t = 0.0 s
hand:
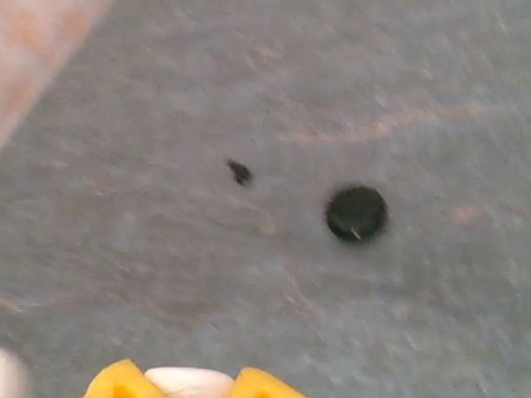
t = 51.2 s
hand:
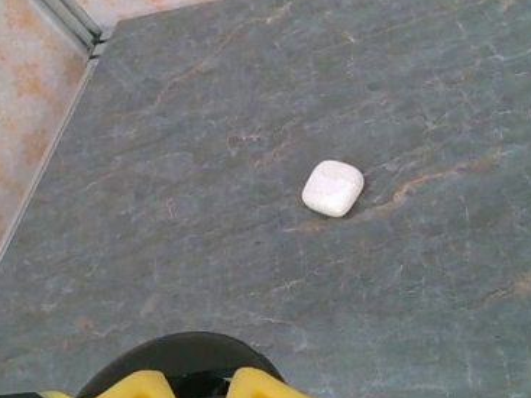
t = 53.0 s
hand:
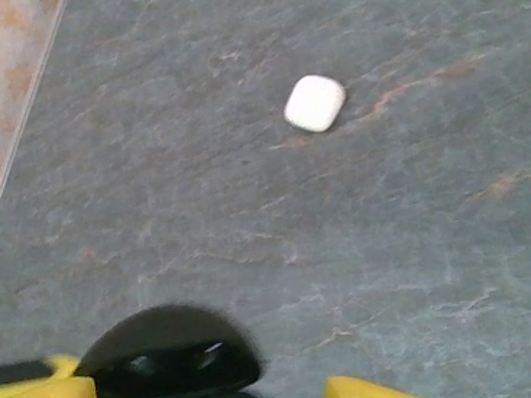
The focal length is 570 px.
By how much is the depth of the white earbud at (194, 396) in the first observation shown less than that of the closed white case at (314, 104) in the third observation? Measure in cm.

38.2

